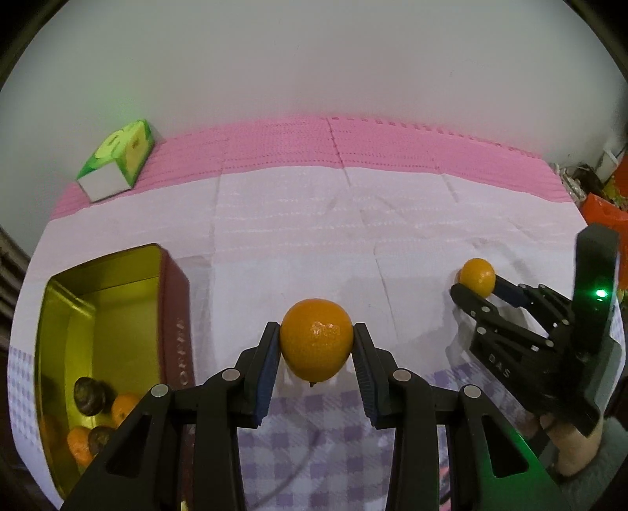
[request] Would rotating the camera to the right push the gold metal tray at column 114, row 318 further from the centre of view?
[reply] yes
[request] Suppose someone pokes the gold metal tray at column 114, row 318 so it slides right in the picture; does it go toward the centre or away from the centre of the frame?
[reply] toward the centre
